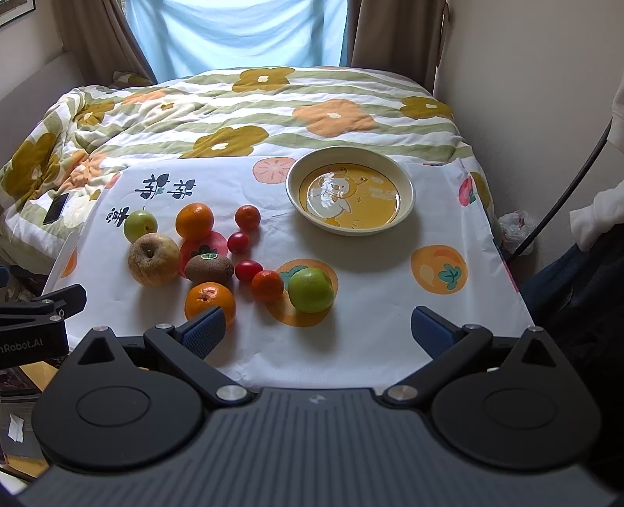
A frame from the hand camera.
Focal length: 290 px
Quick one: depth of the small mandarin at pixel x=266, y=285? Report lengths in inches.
Roughly 13.2 inches.
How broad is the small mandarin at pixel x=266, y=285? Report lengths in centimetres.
Maybe 4.0 centimetres.
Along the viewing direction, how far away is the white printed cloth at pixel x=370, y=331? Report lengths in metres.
Looks like 0.331 metres.
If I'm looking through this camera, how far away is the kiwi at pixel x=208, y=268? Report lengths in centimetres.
It's about 33.6 centimetres away.
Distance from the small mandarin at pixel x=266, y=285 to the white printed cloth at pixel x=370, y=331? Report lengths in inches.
~5.3 inches
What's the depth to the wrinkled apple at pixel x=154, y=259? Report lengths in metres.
0.320 metres from the camera.
